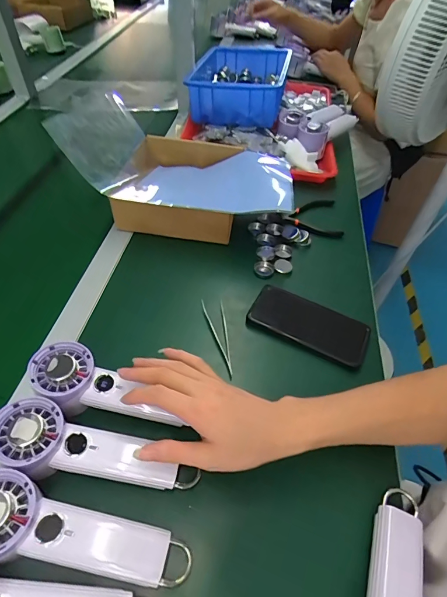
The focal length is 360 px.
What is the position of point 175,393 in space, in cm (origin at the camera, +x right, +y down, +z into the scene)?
(-4.4, 8.8, 33.3)

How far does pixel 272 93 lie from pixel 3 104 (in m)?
0.712

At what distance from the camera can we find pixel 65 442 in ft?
1.107

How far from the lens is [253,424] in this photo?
318 millimetres

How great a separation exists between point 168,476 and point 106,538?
0.228 ft

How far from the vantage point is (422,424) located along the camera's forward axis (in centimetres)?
34.9

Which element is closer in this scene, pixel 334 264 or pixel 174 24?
pixel 334 264

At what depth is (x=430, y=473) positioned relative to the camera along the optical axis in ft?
1.881

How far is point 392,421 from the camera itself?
347 millimetres

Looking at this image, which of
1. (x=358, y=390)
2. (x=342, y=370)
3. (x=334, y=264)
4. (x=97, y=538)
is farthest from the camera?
(x=334, y=264)

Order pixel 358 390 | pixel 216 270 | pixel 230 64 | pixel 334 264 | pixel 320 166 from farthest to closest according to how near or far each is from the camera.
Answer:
pixel 230 64 > pixel 320 166 > pixel 216 270 > pixel 334 264 > pixel 358 390

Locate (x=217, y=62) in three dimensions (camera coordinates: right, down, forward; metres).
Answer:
(-0.016, -0.607, 0.920)

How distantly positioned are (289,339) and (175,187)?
444mm

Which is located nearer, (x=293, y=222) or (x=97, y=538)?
(x=97, y=538)

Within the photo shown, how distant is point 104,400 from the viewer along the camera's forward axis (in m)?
0.376

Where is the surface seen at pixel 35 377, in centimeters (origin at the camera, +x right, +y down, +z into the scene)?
(-19.1, 8.1, 36.5)

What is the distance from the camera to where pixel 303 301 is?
51.4cm

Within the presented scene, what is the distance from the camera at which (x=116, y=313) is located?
76.7cm

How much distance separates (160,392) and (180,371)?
0.032 metres

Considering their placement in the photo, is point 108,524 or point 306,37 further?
point 306,37

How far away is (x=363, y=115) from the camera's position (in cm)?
110.6

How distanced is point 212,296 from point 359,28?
1105 mm

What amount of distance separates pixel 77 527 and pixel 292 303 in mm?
355
